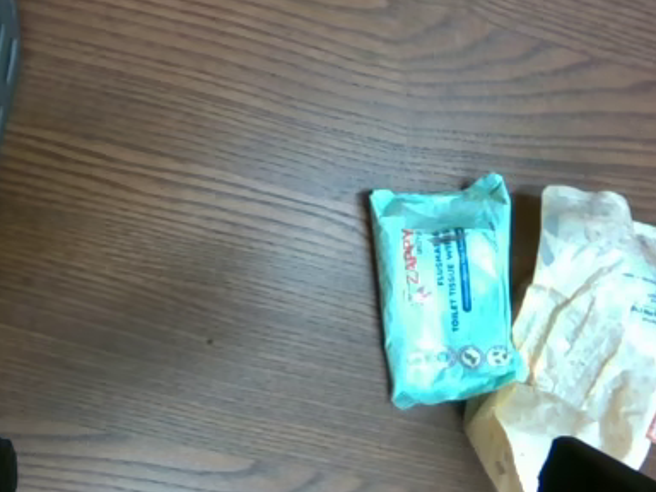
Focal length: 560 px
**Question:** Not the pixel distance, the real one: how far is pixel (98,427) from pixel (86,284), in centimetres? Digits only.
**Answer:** 8.4

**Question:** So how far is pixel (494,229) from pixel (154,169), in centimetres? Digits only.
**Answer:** 19.0

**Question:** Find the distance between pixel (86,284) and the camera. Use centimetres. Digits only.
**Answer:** 30.1

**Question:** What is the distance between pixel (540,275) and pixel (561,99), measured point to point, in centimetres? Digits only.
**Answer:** 11.4

